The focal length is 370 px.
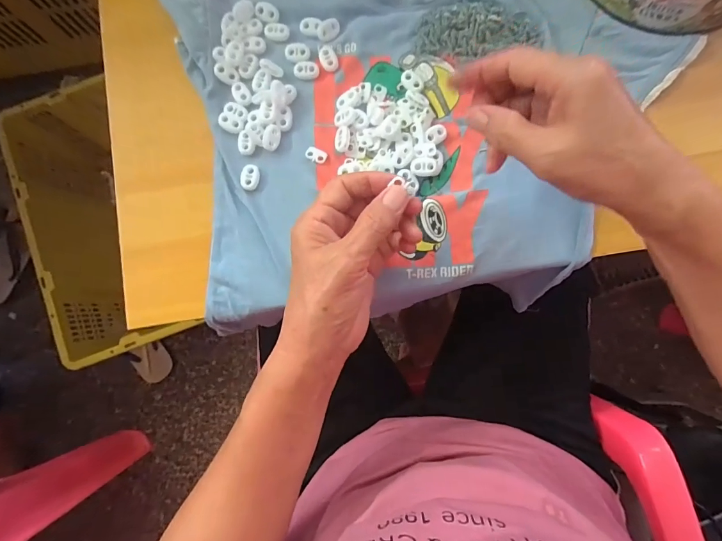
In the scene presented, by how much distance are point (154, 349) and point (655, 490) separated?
2.860ft

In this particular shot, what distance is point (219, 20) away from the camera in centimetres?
34.0

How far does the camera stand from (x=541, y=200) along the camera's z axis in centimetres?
31.6

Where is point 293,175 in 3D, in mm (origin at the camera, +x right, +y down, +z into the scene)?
(-60, -85, 333)

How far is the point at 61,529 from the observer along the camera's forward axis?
2.646ft

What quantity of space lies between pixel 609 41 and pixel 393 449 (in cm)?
41.9

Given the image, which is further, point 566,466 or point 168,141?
point 168,141

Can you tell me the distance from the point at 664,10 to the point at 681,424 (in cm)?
51.9

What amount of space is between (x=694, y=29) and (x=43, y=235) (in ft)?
2.976

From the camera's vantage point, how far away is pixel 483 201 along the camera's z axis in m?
0.321

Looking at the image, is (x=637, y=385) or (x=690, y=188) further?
(x=637, y=385)

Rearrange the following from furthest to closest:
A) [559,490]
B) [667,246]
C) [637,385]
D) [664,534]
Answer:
[637,385] > [664,534] > [559,490] > [667,246]

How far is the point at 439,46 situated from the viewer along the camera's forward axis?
336mm

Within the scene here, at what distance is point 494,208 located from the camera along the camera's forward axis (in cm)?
32.1

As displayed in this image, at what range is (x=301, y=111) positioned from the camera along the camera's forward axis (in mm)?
336

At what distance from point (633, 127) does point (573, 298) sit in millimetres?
274

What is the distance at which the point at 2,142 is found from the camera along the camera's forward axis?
63.9cm

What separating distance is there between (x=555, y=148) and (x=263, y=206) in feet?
0.745

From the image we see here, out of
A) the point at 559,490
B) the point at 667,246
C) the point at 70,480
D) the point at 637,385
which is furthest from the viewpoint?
the point at 637,385

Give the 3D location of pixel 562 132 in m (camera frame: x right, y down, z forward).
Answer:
(0.116, -0.079, 0.215)

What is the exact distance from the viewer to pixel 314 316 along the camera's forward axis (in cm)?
22.9

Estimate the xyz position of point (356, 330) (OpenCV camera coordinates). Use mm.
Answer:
(-3, 42, 260)

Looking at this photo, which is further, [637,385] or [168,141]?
[637,385]
